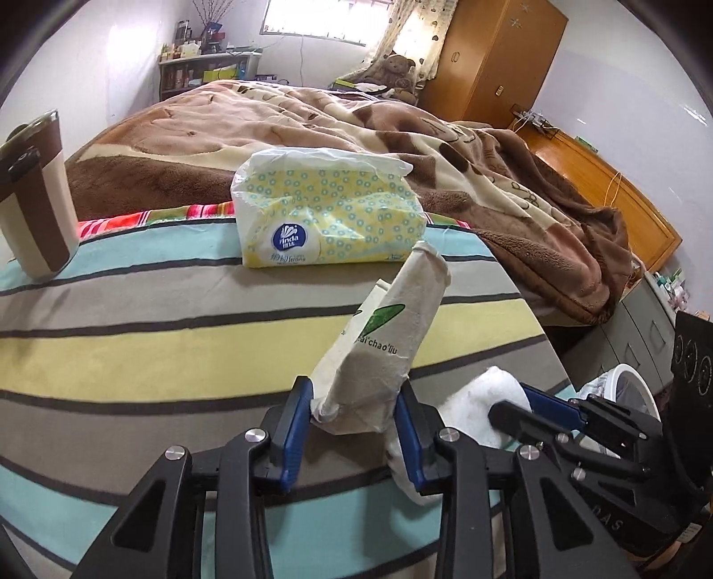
Question: Is the tissue pack seen at (x=328, y=214) in excess of 100 mm from the lens?
Answer: Yes.

Question: For the log: distance between the spot at (x=215, y=118) and the crumpled paper cup seen at (x=383, y=339)? A rough figure will do.
Answer: 680 mm.

Question: Tell me if the crumpled paper cup seen at (x=383, y=339) is farther away than the spot at (x=375, y=438).
Answer: No.

Question: How much depth separates the striped cloth seen at (x=134, y=356) from the spot at (x=320, y=163)? A rough figure will do.
Answer: 54 mm.

Question: Depth reading at the spot at (x=506, y=294)? A rough figure will do.
Answer: 240 mm.

Question: the spot at (x=442, y=117) further from lens than the spot at (x=170, y=240)
Answer: Yes.

